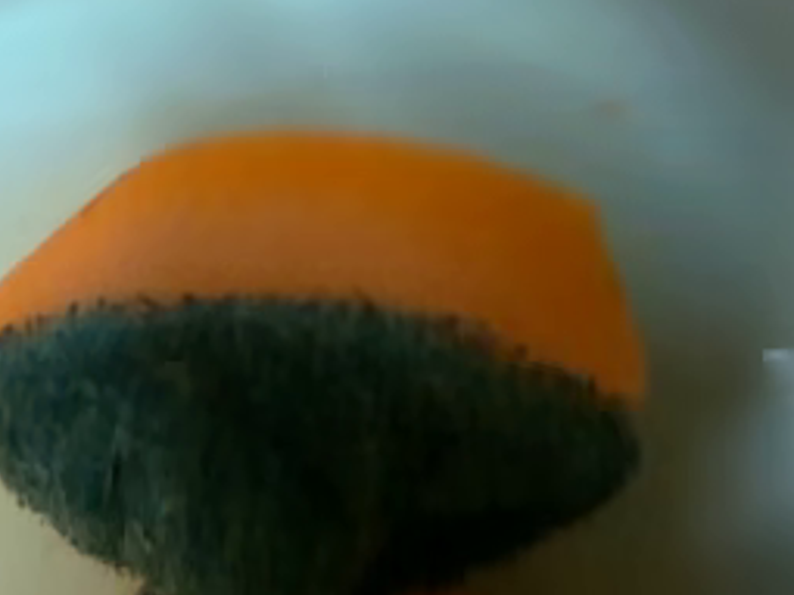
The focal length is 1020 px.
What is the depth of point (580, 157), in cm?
10.4
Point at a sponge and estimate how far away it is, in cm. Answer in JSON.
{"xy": [297, 378], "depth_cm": 7.2}
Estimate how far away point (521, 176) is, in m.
0.100
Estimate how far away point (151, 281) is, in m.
0.076
